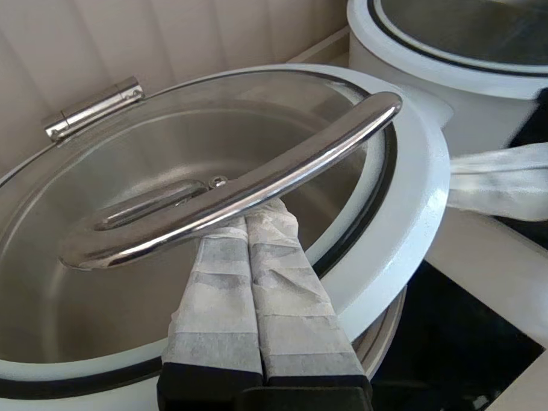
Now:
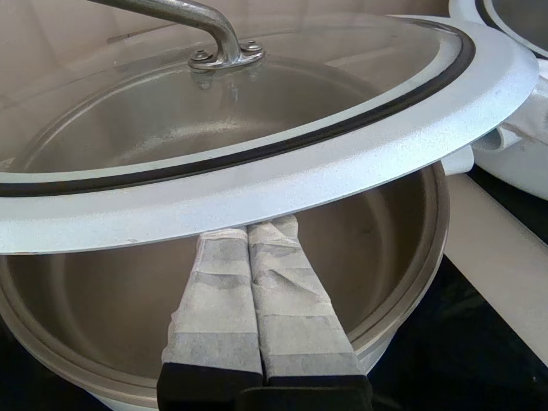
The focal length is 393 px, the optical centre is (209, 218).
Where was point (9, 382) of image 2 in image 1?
out of view
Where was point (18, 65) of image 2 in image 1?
out of view
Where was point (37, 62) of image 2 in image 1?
out of view
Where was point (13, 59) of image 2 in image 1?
out of view
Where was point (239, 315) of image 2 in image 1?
on the gripper
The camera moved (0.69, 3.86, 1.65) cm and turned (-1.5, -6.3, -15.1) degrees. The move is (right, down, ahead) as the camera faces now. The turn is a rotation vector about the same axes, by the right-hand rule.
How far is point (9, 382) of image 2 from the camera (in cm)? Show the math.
In image 1: out of view, so can't triangulate
Estimated depth: about 31.4 cm
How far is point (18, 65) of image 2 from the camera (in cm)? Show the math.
In image 1: out of view, so can't triangulate
Estimated depth: about 43.1 cm
